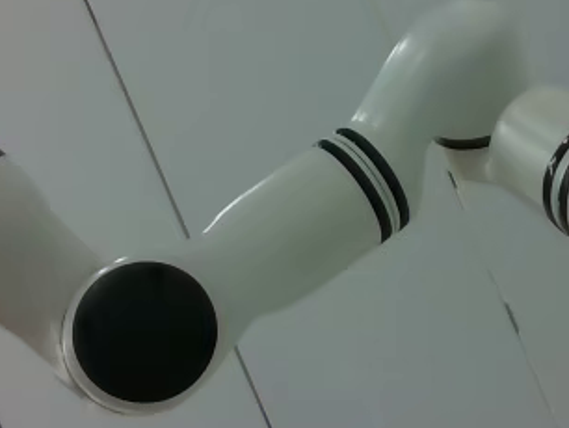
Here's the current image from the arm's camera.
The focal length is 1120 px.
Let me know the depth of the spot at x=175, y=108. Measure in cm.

146.9

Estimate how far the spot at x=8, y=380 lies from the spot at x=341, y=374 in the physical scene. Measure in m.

0.451

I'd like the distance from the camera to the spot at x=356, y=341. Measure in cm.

144.8

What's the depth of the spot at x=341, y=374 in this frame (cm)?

145.4

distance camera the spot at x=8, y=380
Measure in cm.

154.0

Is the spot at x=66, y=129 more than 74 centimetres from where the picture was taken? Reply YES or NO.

YES

